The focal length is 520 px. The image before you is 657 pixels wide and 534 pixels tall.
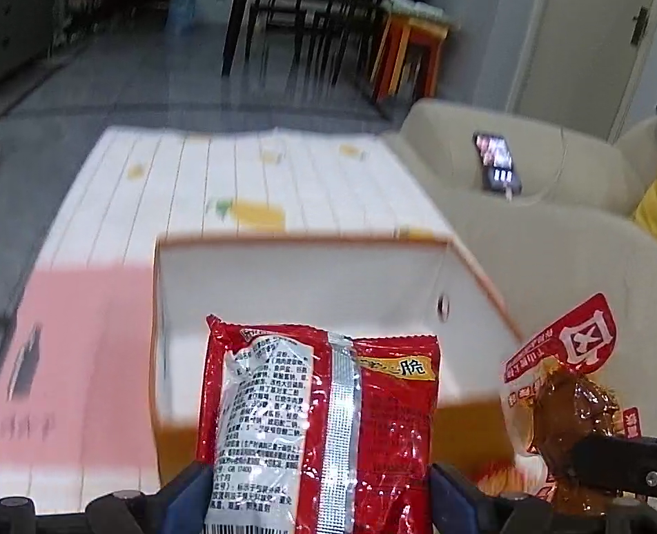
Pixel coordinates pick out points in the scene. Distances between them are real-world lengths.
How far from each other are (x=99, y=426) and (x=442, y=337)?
0.356 metres

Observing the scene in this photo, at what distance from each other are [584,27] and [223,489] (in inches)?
115.56

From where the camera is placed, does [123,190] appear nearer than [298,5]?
Yes

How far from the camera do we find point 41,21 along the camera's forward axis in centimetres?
296.2

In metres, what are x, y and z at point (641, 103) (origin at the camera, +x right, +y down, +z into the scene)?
(1.038, -0.593, 1.451)

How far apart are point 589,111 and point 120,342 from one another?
9.526 feet

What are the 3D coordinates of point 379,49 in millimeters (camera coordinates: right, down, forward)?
(285, -1239, 2726)

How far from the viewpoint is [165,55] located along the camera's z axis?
11.267 ft

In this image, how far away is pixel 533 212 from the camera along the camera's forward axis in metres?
0.941

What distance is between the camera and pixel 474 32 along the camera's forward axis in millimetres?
2450

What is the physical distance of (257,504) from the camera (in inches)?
4.90

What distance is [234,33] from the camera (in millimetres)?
3039

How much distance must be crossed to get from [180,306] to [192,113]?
211.6 cm

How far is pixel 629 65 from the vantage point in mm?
2473

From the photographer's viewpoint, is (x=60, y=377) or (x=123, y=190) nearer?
(x=60, y=377)

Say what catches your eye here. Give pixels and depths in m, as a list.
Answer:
- red foil snack bag (323, 470): 0.132 m
- pink mat (81, 358): 0.462 m
- box (178, 317): 0.501 m
- white tiled cloth (254, 179): 0.844 m

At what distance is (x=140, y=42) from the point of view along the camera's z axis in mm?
3820

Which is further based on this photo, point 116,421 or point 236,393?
point 116,421
